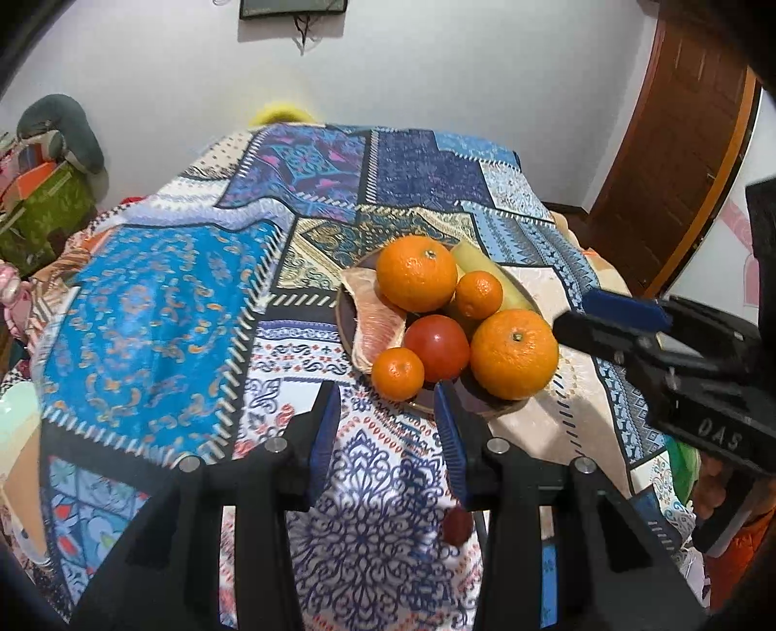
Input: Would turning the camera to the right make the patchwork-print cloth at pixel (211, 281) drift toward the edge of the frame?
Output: Yes.
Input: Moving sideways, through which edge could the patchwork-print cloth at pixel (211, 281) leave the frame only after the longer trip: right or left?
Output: Right.
